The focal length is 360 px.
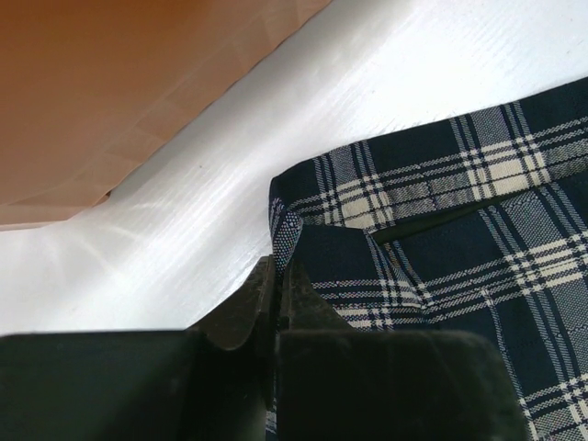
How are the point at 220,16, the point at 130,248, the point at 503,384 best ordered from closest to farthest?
the point at 503,384
the point at 220,16
the point at 130,248

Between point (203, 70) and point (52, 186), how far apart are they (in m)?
0.074

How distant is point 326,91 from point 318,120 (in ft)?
0.053

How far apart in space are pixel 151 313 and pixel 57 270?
0.061m

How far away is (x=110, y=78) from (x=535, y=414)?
0.214 metres

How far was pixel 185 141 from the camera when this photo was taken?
0.195 m

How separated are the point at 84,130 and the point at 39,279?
13.0 centimetres

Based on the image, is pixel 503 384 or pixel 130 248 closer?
pixel 503 384

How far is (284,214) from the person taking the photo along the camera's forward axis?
17.0cm

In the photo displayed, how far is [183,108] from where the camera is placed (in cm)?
16.0

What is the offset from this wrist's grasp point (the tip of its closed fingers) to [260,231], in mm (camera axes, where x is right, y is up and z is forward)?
(-11, 11, 40)

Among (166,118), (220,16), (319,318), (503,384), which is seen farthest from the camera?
(166,118)

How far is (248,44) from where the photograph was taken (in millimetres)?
154

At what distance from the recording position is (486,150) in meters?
0.175

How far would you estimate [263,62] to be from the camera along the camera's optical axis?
191 millimetres

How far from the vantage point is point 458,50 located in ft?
0.593

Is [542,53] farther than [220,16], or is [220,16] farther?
[542,53]

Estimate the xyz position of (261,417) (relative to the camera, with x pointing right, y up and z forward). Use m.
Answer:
(-0.006, -0.040, 0.073)

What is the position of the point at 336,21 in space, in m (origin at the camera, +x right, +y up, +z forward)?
(0.024, 0.107, 0.188)

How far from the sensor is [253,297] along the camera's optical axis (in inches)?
3.80

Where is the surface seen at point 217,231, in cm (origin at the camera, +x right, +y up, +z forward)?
(-4.1, -0.4, 19.2)

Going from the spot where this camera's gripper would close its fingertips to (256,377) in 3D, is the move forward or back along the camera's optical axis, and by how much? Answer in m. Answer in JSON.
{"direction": "back", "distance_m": 0.087}

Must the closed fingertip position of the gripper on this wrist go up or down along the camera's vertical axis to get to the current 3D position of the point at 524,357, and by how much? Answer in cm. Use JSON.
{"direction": "down", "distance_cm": 4.5}

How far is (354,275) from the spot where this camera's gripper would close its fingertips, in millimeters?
38

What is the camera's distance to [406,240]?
6.87 inches

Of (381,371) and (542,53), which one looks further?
(542,53)
